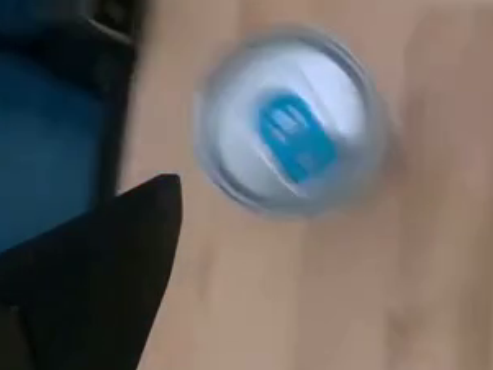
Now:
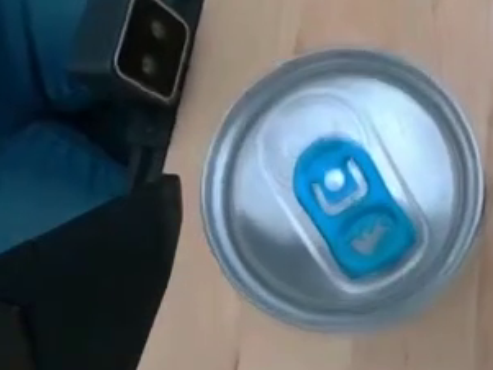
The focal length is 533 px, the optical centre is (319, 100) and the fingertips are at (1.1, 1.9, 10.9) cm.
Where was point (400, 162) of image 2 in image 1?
[330, 108]
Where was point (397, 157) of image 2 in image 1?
[328, 105]
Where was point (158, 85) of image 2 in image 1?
[120, 27]
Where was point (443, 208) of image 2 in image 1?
[360, 136]
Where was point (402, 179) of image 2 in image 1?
[332, 119]
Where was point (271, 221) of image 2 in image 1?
[242, 150]
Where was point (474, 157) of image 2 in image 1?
[380, 106]
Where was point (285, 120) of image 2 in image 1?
[248, 81]
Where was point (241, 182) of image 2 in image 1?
[219, 125]
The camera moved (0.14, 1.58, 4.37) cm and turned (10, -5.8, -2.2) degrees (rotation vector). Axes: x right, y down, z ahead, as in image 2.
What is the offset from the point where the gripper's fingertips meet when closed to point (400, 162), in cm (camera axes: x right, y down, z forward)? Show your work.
Same point in image 1: (330, 108)
Lens distortion: small
Corrected for the turn = (330, 108) rotated by (-10, 5.8, 2.2) degrees = (383, 204)
Disparity in y = 204 - 162 = 42 px
Pixels from centre = 204 - 100 = 104 px
Depth = (focal length * move down - pixels from centre * move ahead) / disparity = (533 * 1.58 - 104 * 4.37) / 42 = (842.14 - 454.48) / 42 = 387.66 / 42 = 9.2 cm
Right of the camera = (x - centre x) * depth / focal length = (400 - 319) * 9.2 / 533 = 1.4 cm
Down from the camera = (y - centre y) * depth / focal length = (162 - 100) * 9.2 / 533 = 1.1 cm
Offset = (right, down, depth) - fingertips = (1.4, 1.1, 9.2) - (1.1, 1.9, 10.9) = (0.3, -0.8, -1.7) cm
Between the fingers? maybe
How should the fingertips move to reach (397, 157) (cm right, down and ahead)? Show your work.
Same point in image 1: (328, 105)
Lens distortion: small
Corrected for the turn = (328, 105) rotated by (-10, 5.8, 2.2) degrees = (381, 201)
Disparity in y = 201 - 157 = 44 px
Pixels from centre = 201 - 100 = 101 px
Depth = (focal length * move down - pixels from centre * move ahead) / disparity = (533 * 1.58 - 101 * 4.37) / 44 = (842.14 - 441.37) / 44 = 400.77 / 44 = 9.1 cm
Right of the camera = (x - centre x) * depth / focal length = (397 - 319) * 9.1 / 533 = 1.3 cm
Down from the camera = (y - centre y) * depth / focal length = (157 - 100) * 9.1 / 533 = 1.0 cm
Offset = (right, down, depth) - fingertips = (1.3, 1.0, 9.1) - (1.1, 1.9, 10.9) = (0.2, -0.9, -1.8) cm
Between the fingers? maybe
